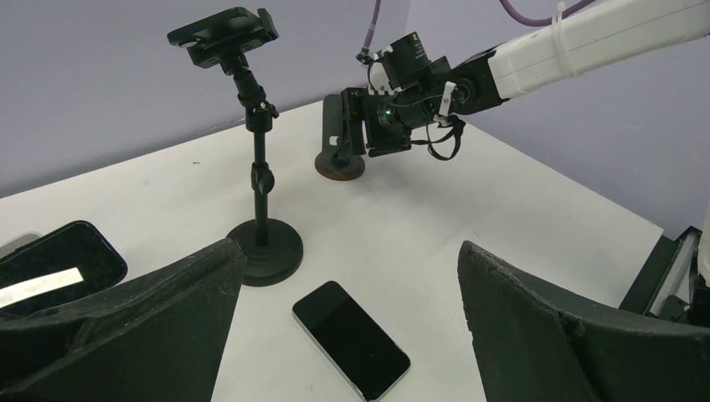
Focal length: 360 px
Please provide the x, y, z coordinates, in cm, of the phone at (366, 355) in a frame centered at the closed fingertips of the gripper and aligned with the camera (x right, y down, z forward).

(1.2, 15.4, 26.0)

